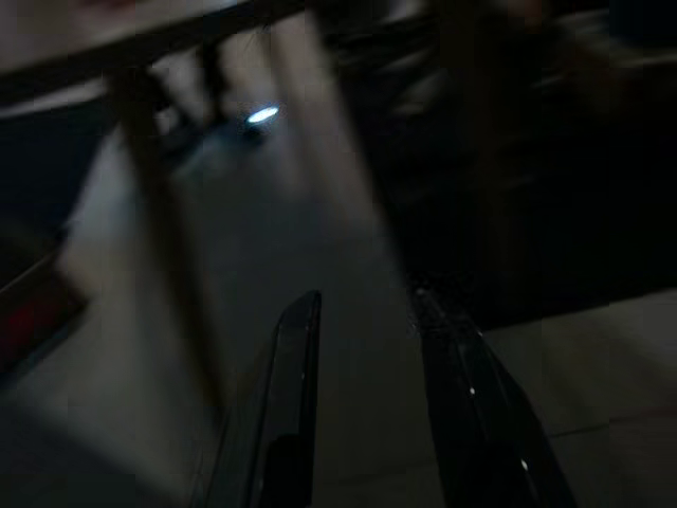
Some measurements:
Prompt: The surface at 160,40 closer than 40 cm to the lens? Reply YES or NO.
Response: YES

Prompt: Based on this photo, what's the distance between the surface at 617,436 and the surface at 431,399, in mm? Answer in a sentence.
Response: A string stretched from the surface at 617,436 to the surface at 431,399 would measure 864 mm.

